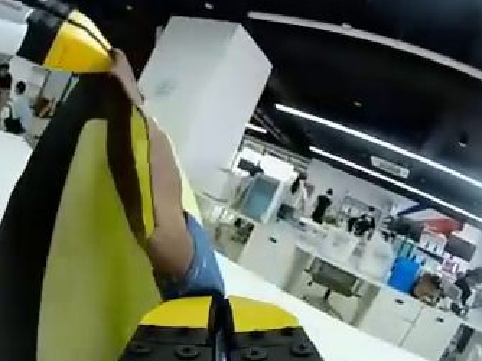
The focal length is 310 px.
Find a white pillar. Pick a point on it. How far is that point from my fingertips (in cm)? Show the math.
Where the fingertips would meet: pixel (247, 289), depth ≈ 12.8 cm
White pillar: pixel (205, 75), depth ≈ 311.2 cm
Ahead = object depth - fingertip depth = 311.2 - 12.8 = 298.4 cm
Right of the fingertips ≈ -18.0 cm
Down from the fingertips ≈ -98.4 cm
Straight-line distance = sqrt(ahead^2 + right^2 + down^2) = sqrt(298.4^2 + (-18.0)^2 + (-98.4)^2) = 314.7 cm
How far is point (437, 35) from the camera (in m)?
2.093
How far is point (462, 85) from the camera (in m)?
2.412
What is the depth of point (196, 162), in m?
3.294
